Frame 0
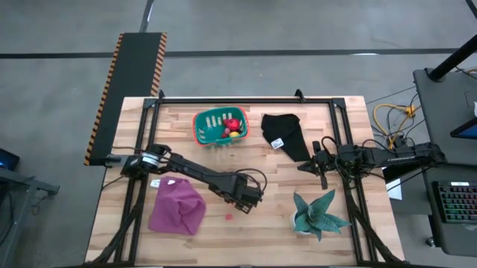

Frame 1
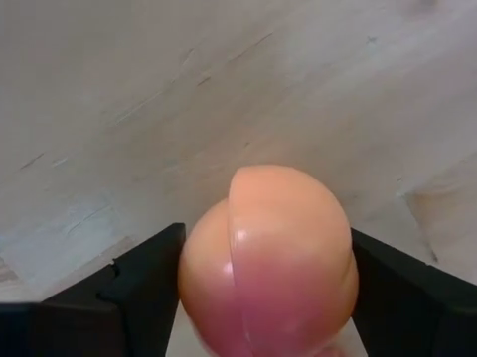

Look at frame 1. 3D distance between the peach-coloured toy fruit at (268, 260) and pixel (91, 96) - 9.1 centimetres
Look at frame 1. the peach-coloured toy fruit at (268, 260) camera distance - 7.7 centimetres
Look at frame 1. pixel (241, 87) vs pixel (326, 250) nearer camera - pixel (326, 250)
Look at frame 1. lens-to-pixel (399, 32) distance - 11.9 centimetres
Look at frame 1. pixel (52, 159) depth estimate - 12.6 centimetres
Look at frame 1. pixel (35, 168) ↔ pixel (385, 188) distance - 14.5 centimetres
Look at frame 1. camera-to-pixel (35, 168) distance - 12.6 centimetres
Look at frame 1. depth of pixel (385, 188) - 13.7 centimetres
